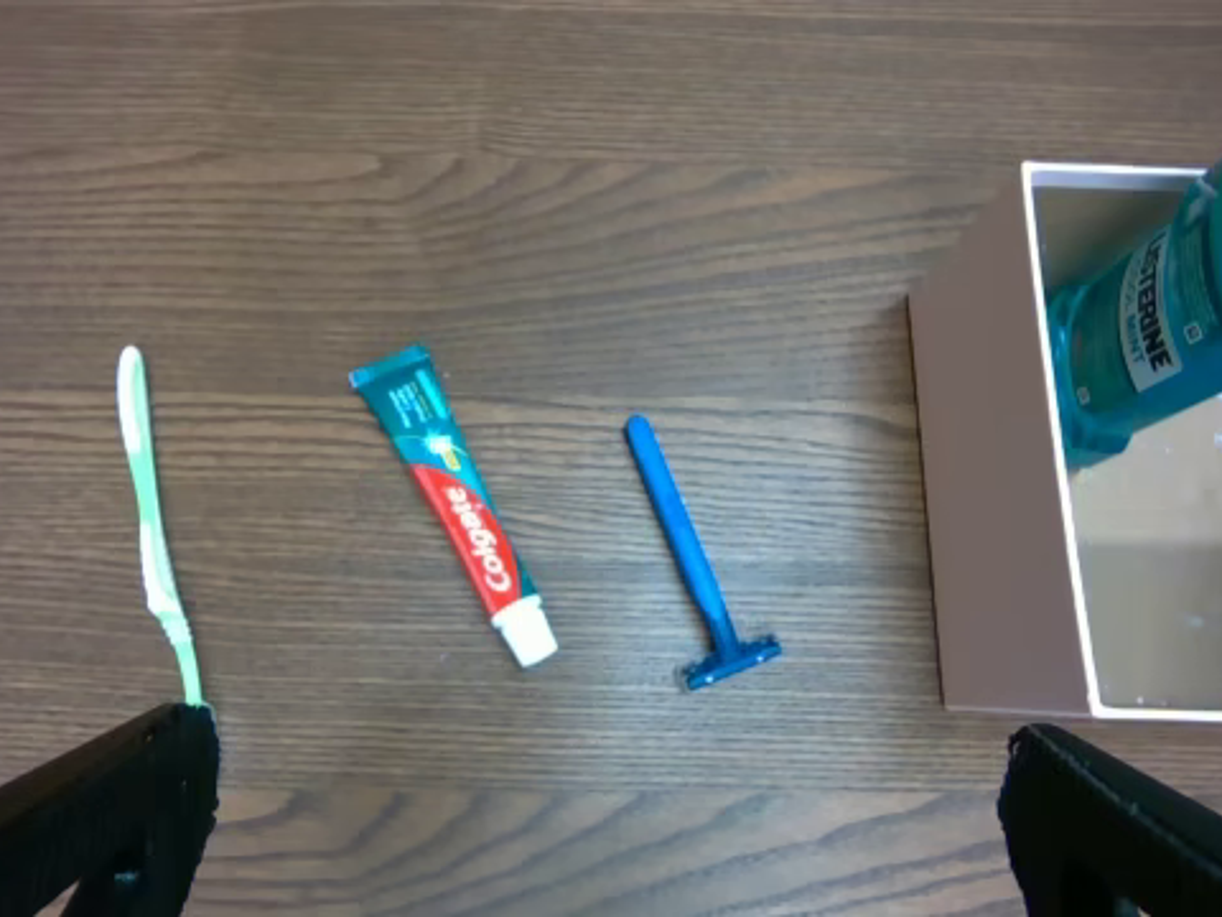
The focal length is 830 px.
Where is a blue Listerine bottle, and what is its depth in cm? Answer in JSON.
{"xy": [1210, 317], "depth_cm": 25.5}
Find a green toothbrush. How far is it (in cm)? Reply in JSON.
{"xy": [164, 607], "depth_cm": 32.4}
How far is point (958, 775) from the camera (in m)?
0.327
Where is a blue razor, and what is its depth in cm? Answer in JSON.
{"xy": [737, 653], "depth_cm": 32.8}
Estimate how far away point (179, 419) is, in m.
0.352
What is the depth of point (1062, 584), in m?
0.251
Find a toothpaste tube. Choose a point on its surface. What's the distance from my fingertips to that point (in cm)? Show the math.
Where the fingertips would meet: pixel (598, 753), depth ≈ 9.5 cm
Toothpaste tube: pixel (395, 383), depth ≈ 35.0 cm
Forward = object depth − fingertip depth = 35.0 − 9.5 = 25.5 cm
Right of the fingertips ≈ -8.8 cm
Down from the fingertips ≈ -6.6 cm
Straight-line distance = √(forward² + right² + down²) = √(25.5² + (-8.8)² + (-6.6)²) = 27.8 cm
